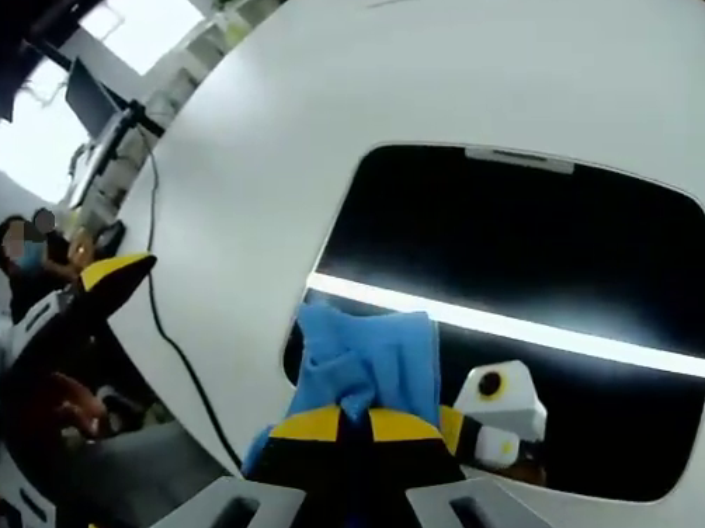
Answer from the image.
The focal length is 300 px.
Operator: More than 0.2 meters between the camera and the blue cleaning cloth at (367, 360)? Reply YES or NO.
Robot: NO
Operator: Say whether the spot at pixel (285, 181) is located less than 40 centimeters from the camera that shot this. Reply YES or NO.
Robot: YES
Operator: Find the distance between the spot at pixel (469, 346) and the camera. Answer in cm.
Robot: around 12.2 centimeters
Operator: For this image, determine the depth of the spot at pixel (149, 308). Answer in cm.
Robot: around 26.2 centimeters
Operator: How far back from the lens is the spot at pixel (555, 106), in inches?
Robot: around 5.8 inches
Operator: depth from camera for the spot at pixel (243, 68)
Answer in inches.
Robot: around 17.7 inches
